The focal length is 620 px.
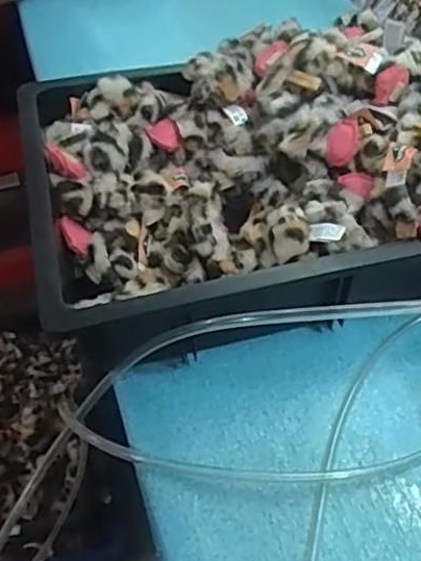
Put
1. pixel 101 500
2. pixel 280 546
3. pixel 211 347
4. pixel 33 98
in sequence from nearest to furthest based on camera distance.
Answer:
pixel 280 546 → pixel 211 347 → pixel 33 98 → pixel 101 500

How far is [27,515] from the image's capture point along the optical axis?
3.257ft

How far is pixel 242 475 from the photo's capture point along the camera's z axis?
44.8 centimetres

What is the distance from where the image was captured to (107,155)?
0.54 m

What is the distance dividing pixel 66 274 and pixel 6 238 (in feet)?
3.50

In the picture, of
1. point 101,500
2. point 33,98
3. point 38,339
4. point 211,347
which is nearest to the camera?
point 211,347

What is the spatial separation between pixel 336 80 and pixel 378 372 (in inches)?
10.59

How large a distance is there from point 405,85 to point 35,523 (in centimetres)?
84.8

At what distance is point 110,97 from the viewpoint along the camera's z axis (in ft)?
1.97

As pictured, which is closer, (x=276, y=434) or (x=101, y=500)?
(x=276, y=434)

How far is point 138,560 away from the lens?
1042 mm

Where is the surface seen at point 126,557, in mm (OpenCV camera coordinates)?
(-139, 469, 1049)

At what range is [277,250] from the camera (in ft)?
1.67

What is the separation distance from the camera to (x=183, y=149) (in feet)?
1.89

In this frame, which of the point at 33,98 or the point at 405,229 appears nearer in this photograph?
the point at 405,229

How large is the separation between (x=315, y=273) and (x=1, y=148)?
3.113ft

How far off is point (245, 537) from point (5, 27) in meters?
0.93

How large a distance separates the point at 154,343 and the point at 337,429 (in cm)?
15.5

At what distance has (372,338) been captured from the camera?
521 mm

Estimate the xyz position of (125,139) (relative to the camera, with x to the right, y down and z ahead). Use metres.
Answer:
(-0.074, -0.124, 0.562)

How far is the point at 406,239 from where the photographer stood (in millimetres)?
471

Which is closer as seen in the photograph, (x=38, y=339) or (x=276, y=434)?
(x=276, y=434)

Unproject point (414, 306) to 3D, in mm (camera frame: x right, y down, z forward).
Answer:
(182, 24, 535)
